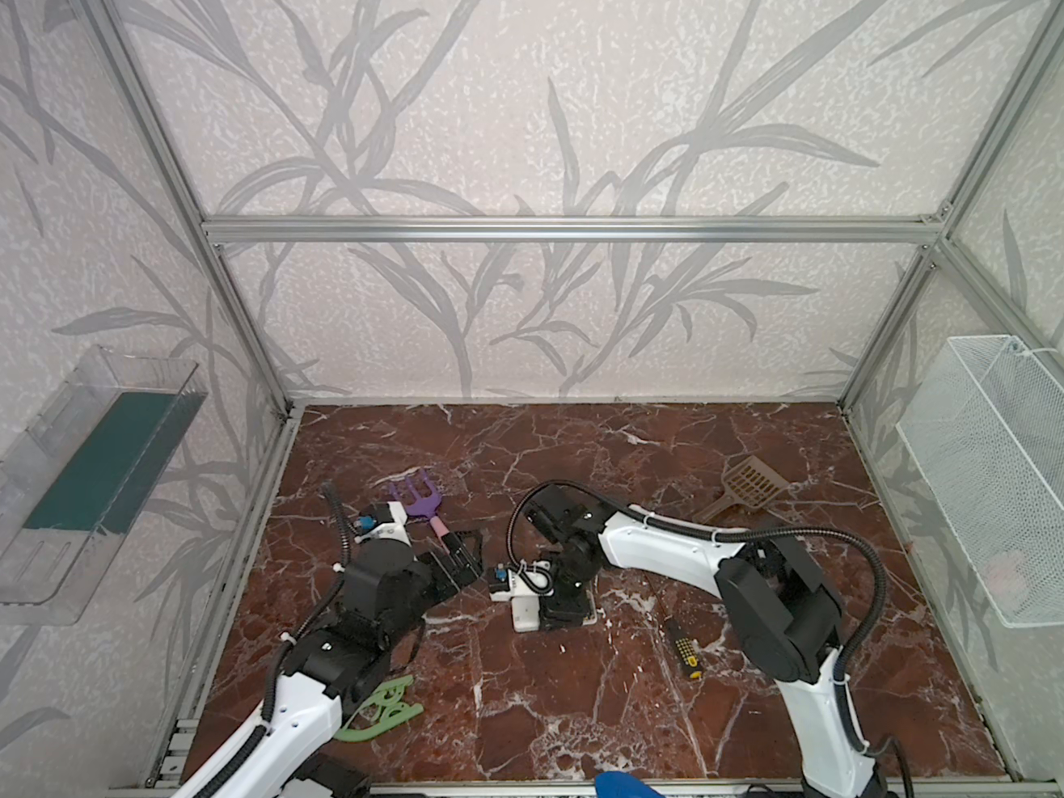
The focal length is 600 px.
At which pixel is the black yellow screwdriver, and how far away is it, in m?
(685, 648), 0.888 m
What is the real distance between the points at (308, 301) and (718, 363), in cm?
81.3
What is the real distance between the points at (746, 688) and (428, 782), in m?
0.470
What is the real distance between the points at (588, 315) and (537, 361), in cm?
14.5
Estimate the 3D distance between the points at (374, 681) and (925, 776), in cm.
74.5
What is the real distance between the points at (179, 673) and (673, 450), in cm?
93.1
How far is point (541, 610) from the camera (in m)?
0.851
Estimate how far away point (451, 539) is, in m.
0.726
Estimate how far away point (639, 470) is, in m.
1.136
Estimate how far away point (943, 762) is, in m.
0.815
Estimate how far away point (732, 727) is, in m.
0.837
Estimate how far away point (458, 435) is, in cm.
119.4
